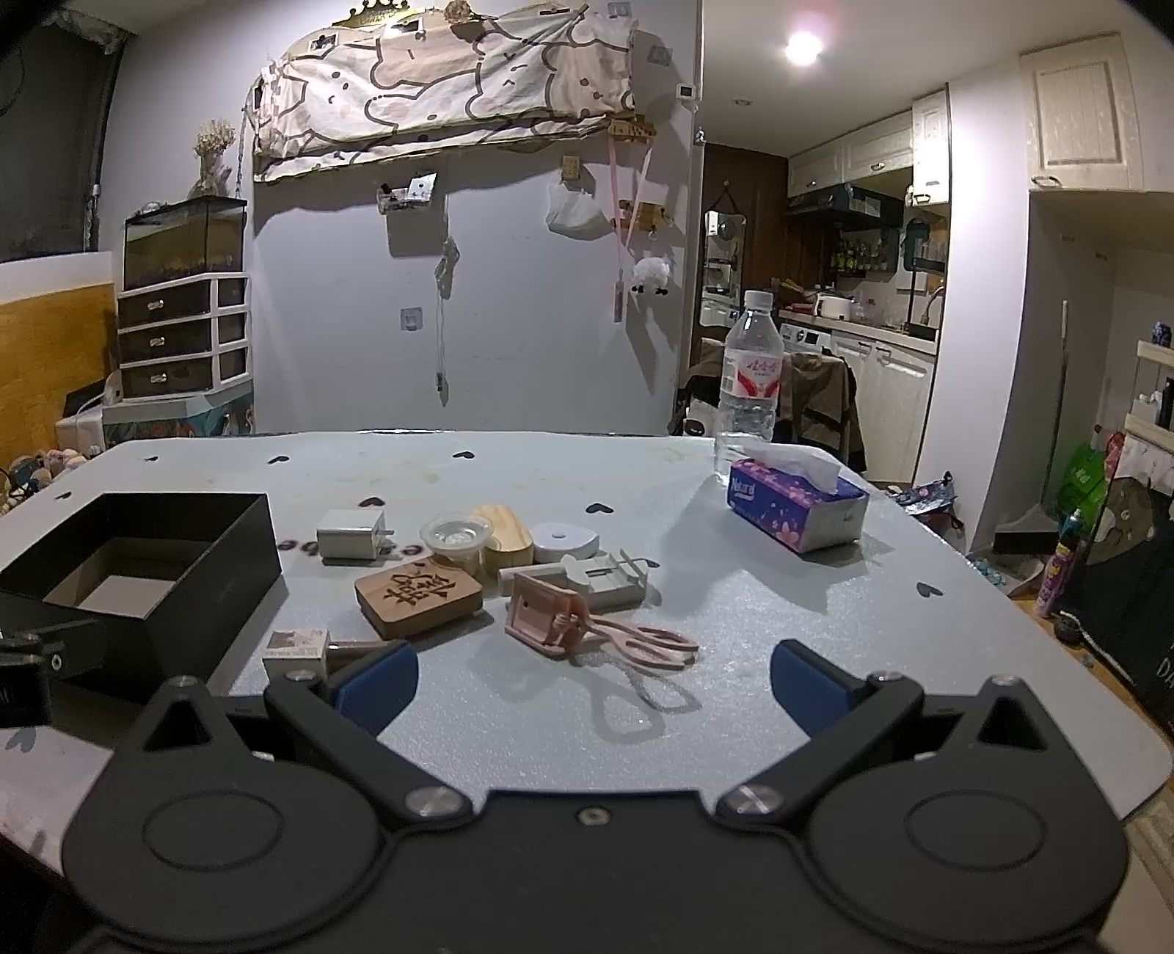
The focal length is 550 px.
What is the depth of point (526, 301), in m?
1.260
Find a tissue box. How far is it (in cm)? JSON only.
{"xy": [805, 518], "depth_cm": 45.9}
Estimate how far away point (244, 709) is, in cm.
7.2
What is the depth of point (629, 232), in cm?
118.5
